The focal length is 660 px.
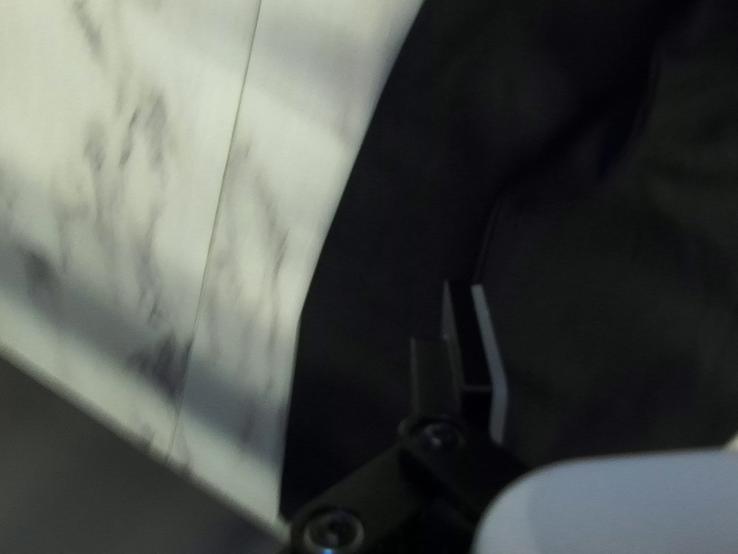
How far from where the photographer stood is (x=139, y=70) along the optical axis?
35.5 centimetres

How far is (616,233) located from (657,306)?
0.039m

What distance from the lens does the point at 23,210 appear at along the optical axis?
1.532 feet

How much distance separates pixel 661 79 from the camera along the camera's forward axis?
233mm

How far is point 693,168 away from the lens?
244 millimetres

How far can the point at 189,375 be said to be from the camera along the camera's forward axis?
48.4 centimetres

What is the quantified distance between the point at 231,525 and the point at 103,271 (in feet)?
0.784

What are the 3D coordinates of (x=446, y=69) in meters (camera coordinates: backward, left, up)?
(-0.265, -0.030, 0.080)

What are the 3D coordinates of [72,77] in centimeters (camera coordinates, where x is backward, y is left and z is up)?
(-38.0, 16.1, 10.8)

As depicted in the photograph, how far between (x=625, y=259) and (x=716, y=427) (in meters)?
0.095

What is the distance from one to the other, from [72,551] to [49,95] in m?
0.343

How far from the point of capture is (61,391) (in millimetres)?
608

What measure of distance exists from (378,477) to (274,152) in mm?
262

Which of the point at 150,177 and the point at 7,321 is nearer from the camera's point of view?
the point at 150,177

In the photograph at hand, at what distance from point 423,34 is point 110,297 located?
314 mm

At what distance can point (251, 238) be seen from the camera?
1.257ft

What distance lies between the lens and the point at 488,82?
0.863ft

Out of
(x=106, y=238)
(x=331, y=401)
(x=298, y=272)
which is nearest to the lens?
(x=298, y=272)

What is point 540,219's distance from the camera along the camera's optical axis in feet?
0.877

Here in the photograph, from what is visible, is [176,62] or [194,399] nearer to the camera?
[176,62]

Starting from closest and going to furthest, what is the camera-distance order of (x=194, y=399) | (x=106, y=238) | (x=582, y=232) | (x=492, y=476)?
(x=492, y=476), (x=582, y=232), (x=106, y=238), (x=194, y=399)

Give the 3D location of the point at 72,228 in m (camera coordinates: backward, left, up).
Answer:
(-0.452, 0.194, 0.032)
